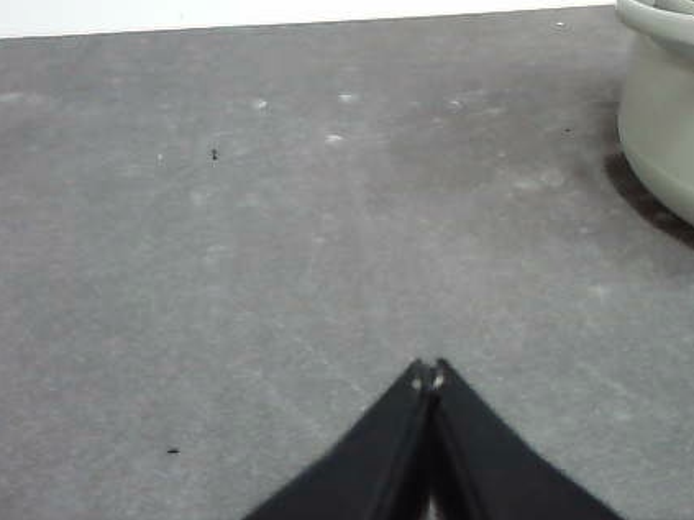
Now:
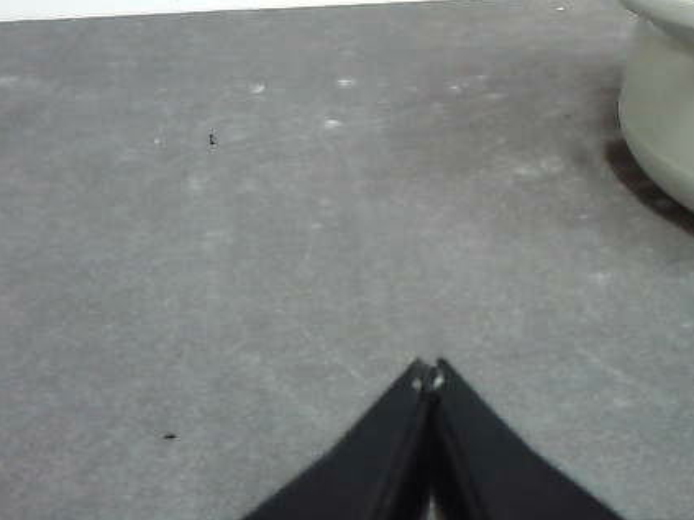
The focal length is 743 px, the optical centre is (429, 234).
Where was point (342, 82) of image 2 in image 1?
[343, 97]
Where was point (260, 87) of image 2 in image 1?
[262, 103]
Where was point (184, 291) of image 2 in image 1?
[187, 305]
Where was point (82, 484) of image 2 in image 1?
[85, 499]
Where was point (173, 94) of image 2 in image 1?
[176, 109]
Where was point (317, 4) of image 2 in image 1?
[319, 19]
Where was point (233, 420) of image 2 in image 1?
[236, 435]
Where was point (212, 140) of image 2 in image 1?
[214, 155]
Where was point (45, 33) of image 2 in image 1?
[49, 50]
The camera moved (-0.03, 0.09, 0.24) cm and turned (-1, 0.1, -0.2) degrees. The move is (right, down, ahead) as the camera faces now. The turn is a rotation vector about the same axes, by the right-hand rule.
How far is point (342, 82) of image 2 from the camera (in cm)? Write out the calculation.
Match in image 1: (343, 97)
Lens distortion: small
Without the rotation = (343, 97) rotated by (1, -0.1, 0.2) degrees = (342, 83)
Shift in y = 83 - 82 = 1 px, too small to triangulate
Depth ~ 55.3 cm
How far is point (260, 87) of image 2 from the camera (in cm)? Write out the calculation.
Match in image 1: (262, 103)
Lens distortion: small
Without the rotation = (262, 103) rotated by (1, -0.1, 0.2) degrees = (261, 89)
Shift in y = 89 - 87 = 2 px, too small to triangulate
Depth ~ 54.4 cm
